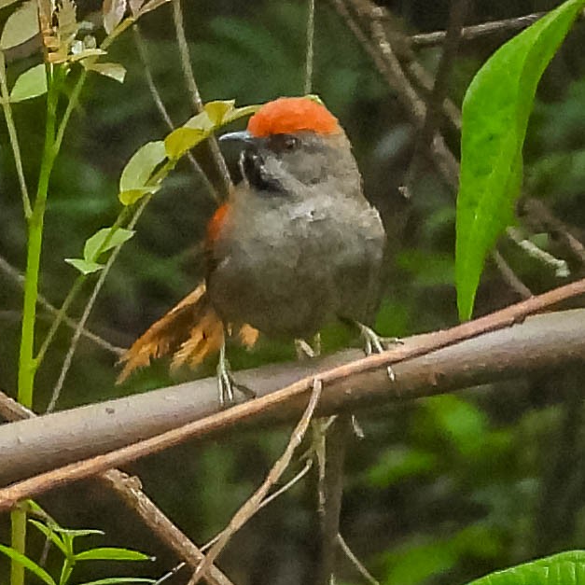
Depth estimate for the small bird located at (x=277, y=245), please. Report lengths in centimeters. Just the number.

43.1

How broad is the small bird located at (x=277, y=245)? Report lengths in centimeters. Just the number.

4.2

